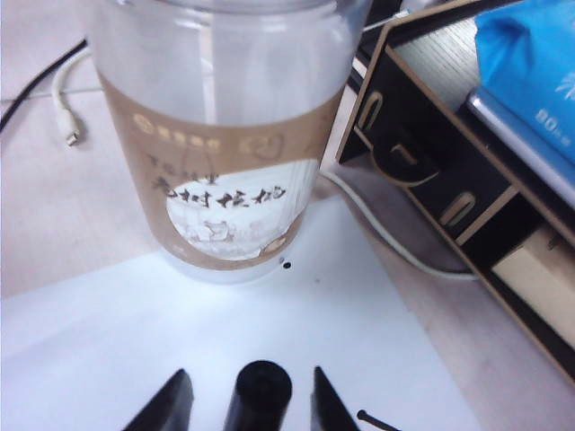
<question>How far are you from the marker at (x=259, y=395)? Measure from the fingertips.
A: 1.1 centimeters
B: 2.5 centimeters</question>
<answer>A</answer>
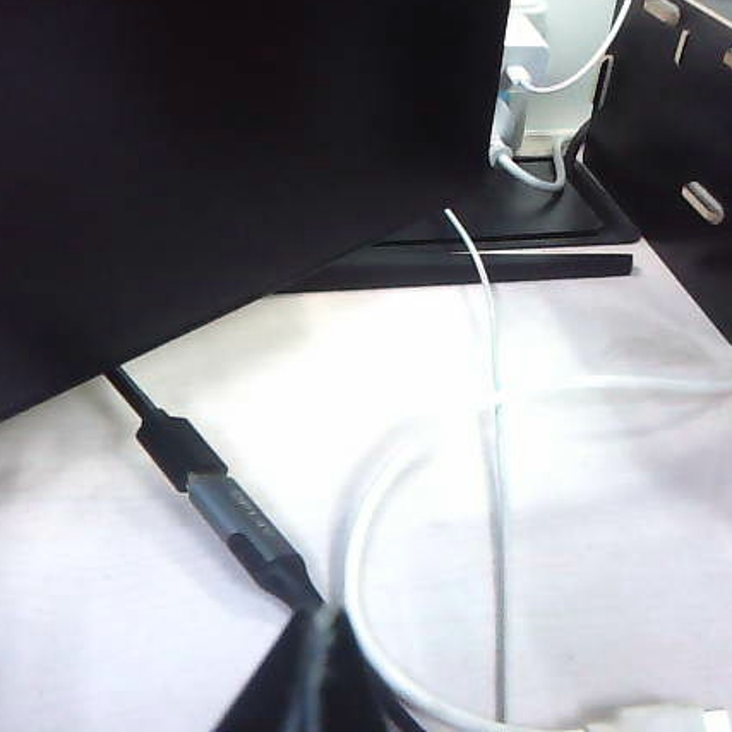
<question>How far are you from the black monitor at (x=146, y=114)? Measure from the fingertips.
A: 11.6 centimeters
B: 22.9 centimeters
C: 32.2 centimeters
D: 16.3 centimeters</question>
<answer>D</answer>
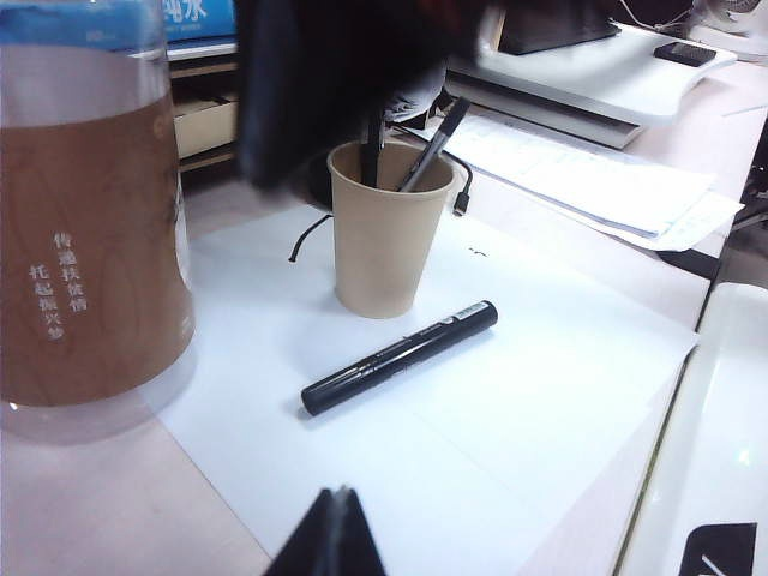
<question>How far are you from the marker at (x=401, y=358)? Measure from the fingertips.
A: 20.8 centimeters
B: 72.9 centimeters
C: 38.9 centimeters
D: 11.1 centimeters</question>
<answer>A</answer>
